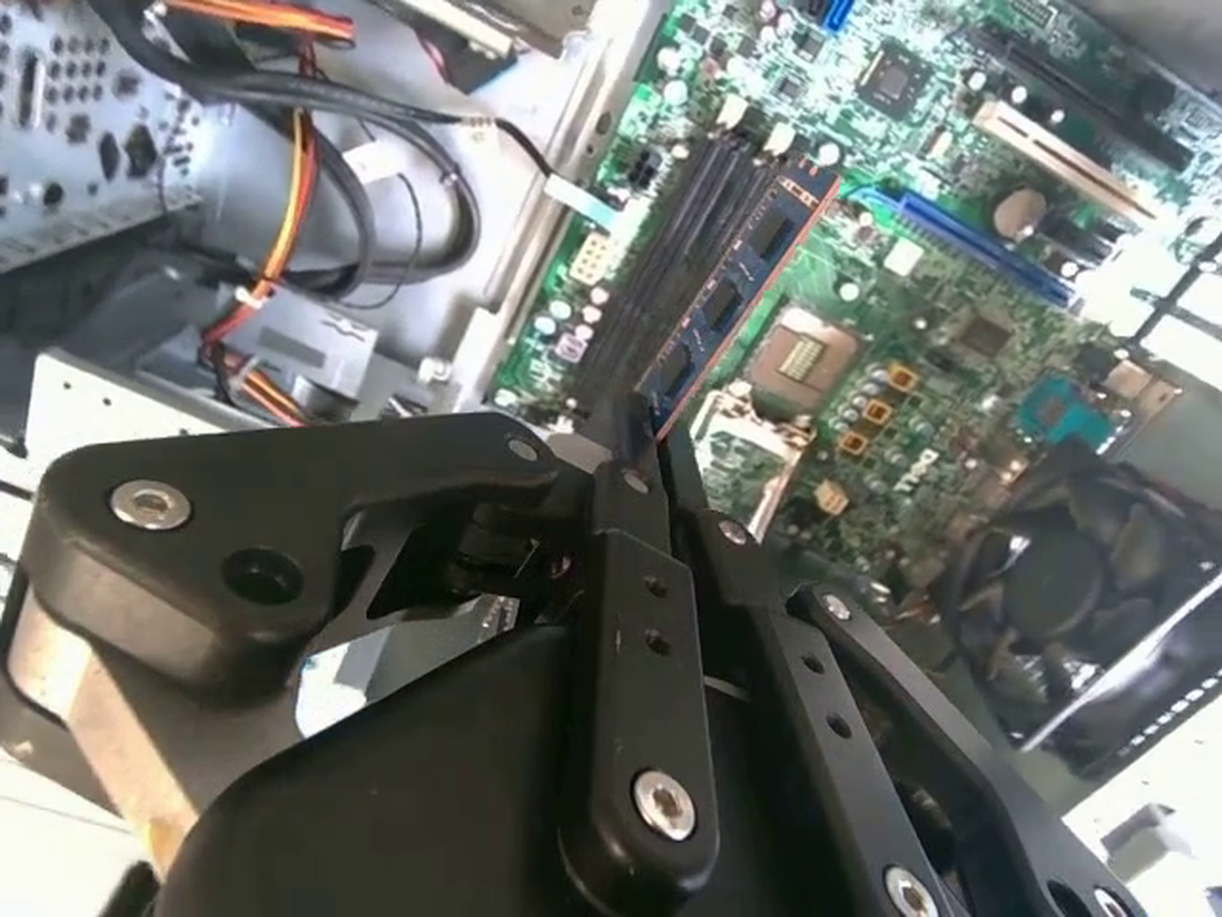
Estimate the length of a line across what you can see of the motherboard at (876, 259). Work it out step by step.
Physical size: about 25.1 cm
Endpoints: (616, 135), (1168, 398)
Apparent size = sqrt((1168 - 616)^2 + (398 - 135)^2) = 611 px
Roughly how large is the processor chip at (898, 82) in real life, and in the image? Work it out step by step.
Physical size: about 2.2 cm
Endpoints: (871, 65), (919, 96)
Apparent size = sqrt((919 - 871)^2 + (96 - 65)^2) = 57 px
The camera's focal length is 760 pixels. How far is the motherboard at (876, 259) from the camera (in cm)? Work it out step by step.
Depth = focal length * physical size / apparent size = 760 * 25.1 / 611 = 31.2 cm
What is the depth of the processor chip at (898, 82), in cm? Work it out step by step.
Depth = focal length * physical size / apparent size = 760 * 2.2 / 57 = 29.3 cm
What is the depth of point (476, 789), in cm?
6.4
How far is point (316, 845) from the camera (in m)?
0.054
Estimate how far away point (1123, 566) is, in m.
0.256
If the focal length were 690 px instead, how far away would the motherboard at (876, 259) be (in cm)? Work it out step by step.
Depth = focal length * physical size / apparent size = 690 * 25.1 / 611 = 28.3 cm
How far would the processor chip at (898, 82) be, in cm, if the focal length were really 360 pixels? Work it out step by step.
Depth = focal length * physical size / apparent size = 360 * 2.2 / 57 = 13.9 cm
